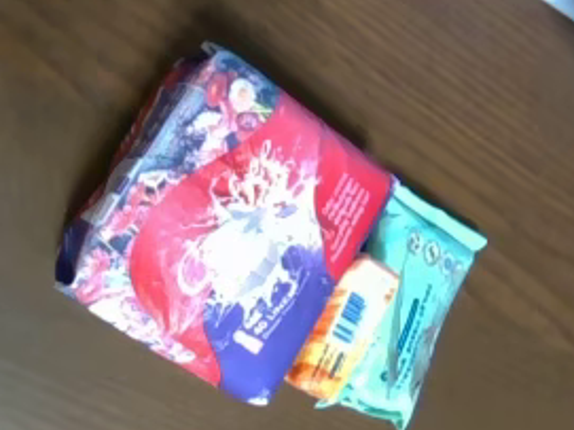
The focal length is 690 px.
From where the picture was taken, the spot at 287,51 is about 37.9cm away.
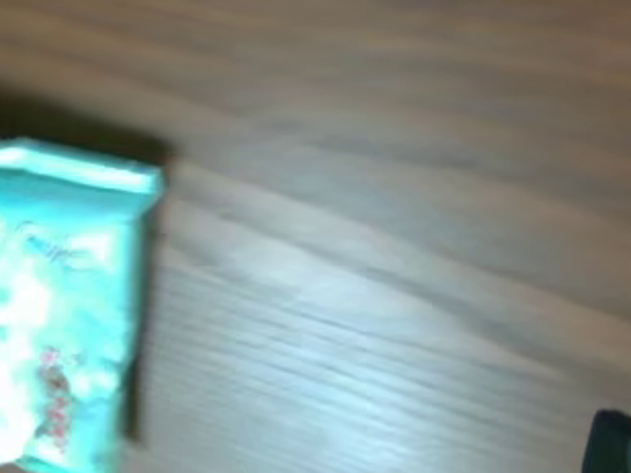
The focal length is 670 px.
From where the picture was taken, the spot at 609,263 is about 16.6cm away.
